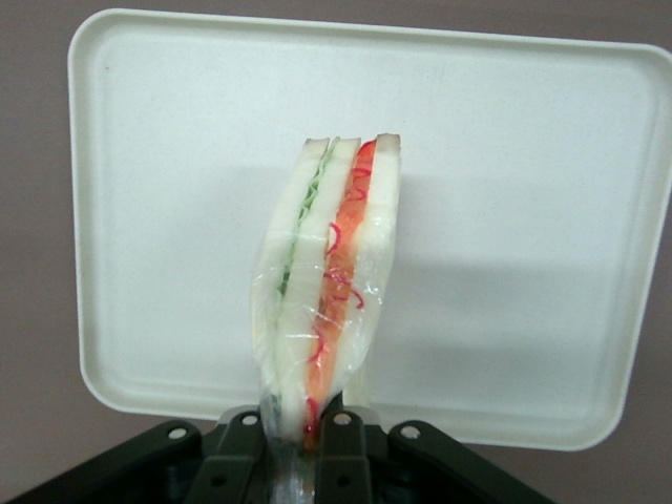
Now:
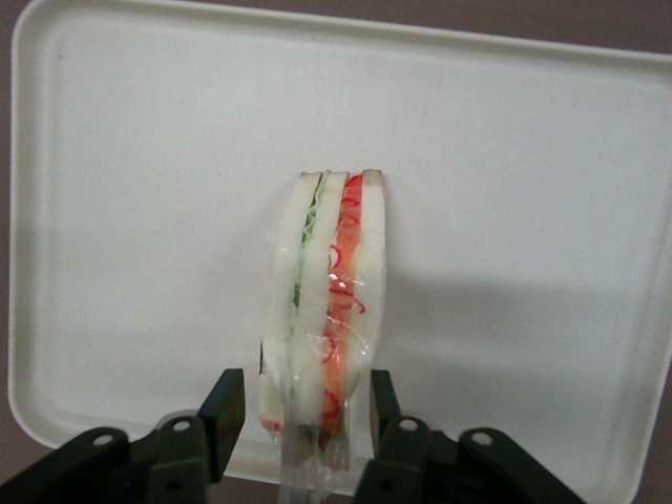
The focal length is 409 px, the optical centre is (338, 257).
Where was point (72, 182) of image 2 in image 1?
[124, 178]
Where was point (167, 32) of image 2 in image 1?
[201, 42]
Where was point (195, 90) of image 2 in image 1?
[228, 92]
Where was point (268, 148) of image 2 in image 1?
[295, 140]
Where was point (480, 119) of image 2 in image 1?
[477, 106]
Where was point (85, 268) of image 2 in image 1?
[139, 254]
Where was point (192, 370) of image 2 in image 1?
[237, 337]
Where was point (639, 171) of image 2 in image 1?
[615, 144]
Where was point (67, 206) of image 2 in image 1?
[120, 200]
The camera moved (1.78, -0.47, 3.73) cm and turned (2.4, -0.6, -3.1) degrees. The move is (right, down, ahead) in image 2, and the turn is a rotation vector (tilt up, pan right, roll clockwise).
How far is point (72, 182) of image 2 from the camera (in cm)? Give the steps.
Same point in image 1: (124, 178)
Lens distortion: small
Without the rotation = (124, 178) rotated by (-2.4, 0.6, 3.1) degrees = (135, 185)
Shift in x = 135 - 72 = 63 px
Pixels from centre = 135 - 338 = -203 px
Depth = (focal length × move right - pixels from centre × move ahead) / shift = (409 × 1.78 - (-203) × 3.73) / 63 = (728.02 - (-757.19)) / 63 = 1485.21 / 63 = 23.6 cm
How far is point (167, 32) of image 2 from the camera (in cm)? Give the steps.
Same point in image 1: (201, 42)
Lens distortion: small
Without the rotation = (201, 42) rotated by (-2.4, 0.6, 3.1) degrees = (220, 57)
Shift in x = 220 - 167 = 53 px
Pixels from centre = 220 - 338 = -118 px
Depth = (focal length × move right - pixels from centre × move ahead) / shift = (409 × 1.78 - (-118) × 3.73) / 53 = (728.02 - (-440.14)) / 53 = 1168.16 / 53 = 22.0 cm
